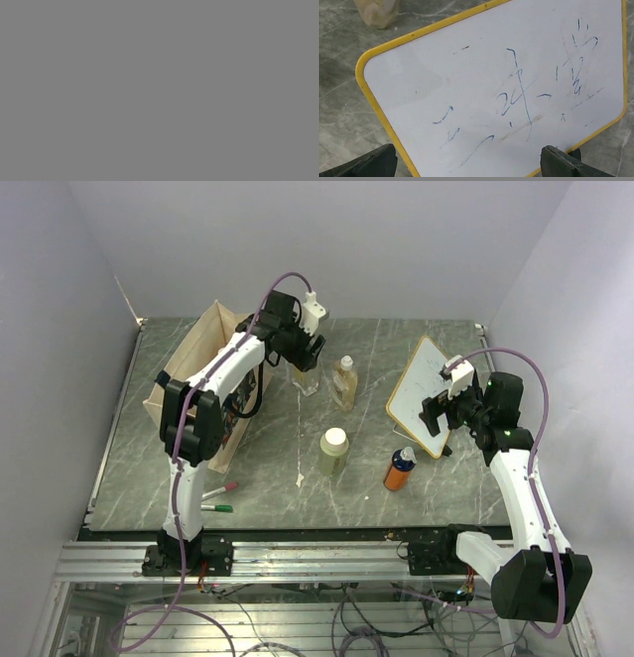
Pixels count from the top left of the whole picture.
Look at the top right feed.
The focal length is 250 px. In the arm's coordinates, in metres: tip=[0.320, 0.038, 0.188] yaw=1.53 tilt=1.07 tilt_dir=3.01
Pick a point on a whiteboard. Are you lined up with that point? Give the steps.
Whiteboard: pixel (510, 97)
Where the gripper would land if it went straight down: (457, 155)
Gap right in the image ≈ 0.054 m
Gap up in the image ≈ 0.061 m
Image right, in the arm's axes = (cos(yaw), sin(yaw)) = (cos(1.53), sin(1.53)) = (0.041, 0.999)
Image up, in the arm's axes = (-sin(yaw), cos(yaw)) = (-0.999, 0.041)
Move = gap right × image right + gap up × image up = 0.054 × (0.041, 0.999) + 0.061 × (-0.999, 0.041) = (-0.059, 0.056) m
New position = tip + move = (0.320, 0.038) + (-0.059, 0.056) = (0.261, 0.094) m
Length of the move = √((-0.059)² + 0.056²) = 0.081 m
Lined up (within 0.02 m)? 0.081 ≥ 0.02, so no
